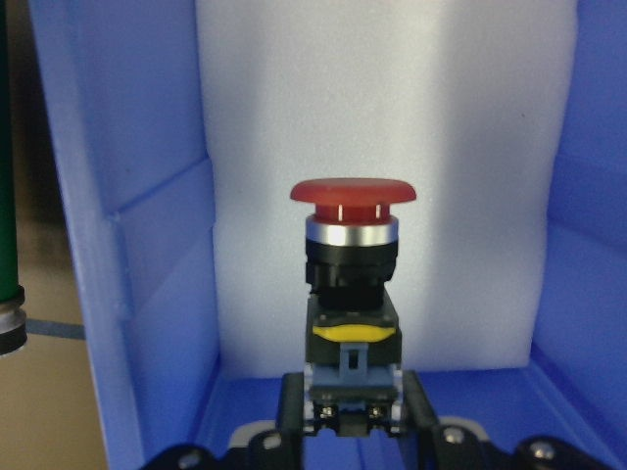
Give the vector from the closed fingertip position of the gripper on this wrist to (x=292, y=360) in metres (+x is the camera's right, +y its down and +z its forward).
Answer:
(-0.025, 0.012, 0.091)

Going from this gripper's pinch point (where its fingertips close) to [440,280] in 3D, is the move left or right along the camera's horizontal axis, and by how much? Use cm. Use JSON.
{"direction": "right", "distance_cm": 5.4}

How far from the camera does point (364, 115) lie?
217mm

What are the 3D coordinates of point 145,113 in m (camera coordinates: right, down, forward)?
(-0.054, -0.039, 0.145)

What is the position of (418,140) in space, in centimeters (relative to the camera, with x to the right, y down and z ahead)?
(5.0, -4.6, 22.1)

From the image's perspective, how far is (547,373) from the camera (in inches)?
9.44

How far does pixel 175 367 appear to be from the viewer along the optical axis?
17.2cm

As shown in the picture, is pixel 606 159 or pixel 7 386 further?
pixel 7 386

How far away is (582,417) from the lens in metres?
0.21

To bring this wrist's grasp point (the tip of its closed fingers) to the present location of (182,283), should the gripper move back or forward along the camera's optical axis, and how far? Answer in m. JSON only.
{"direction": "forward", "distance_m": 0.019}

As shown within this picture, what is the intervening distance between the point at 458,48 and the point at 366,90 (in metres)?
0.04

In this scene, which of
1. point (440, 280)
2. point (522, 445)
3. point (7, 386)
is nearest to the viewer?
point (522, 445)

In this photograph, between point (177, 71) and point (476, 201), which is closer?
point (177, 71)

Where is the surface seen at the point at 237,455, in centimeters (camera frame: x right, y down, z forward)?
(-1.9, 5.5, 11.3)

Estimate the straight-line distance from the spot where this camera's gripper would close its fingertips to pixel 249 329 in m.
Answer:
0.10

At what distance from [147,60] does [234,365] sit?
165 mm

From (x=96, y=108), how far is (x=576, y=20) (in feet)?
0.68

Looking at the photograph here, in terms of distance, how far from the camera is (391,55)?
20.9 cm

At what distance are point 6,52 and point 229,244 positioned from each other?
0.12 meters

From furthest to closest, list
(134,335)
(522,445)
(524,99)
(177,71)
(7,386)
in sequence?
(7,386)
(524,99)
(177,71)
(134,335)
(522,445)

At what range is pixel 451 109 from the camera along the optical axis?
21.7cm

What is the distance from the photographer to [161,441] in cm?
15.6

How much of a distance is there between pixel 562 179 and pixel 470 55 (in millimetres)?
74

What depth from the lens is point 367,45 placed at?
20.8 centimetres

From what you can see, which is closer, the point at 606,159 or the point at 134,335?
the point at 134,335

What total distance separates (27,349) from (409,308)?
0.778 feet

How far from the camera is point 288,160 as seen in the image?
22.1 cm
